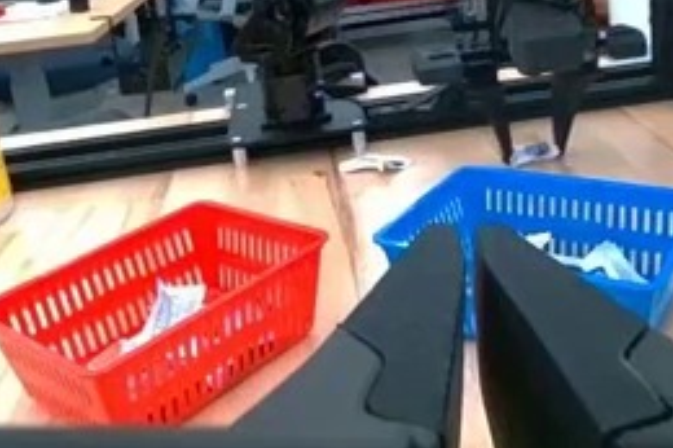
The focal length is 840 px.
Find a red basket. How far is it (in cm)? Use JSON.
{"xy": [58, 319], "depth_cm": 43.8}
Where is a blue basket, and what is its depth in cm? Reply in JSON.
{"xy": [591, 213], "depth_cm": 48.6}
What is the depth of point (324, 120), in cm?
76.1
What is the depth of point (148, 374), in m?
0.378
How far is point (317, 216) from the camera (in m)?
0.616
